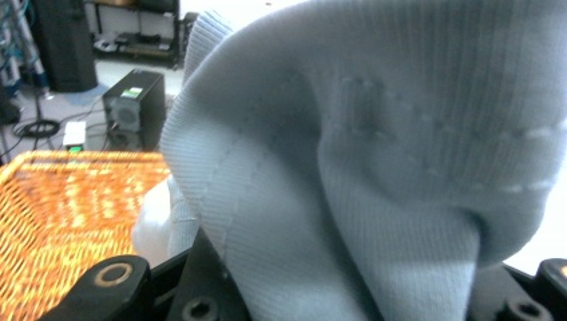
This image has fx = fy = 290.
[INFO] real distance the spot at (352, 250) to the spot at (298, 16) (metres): 0.05
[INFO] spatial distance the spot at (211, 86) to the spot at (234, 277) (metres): 0.04
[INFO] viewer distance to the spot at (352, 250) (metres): 0.06
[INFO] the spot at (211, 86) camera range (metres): 0.06
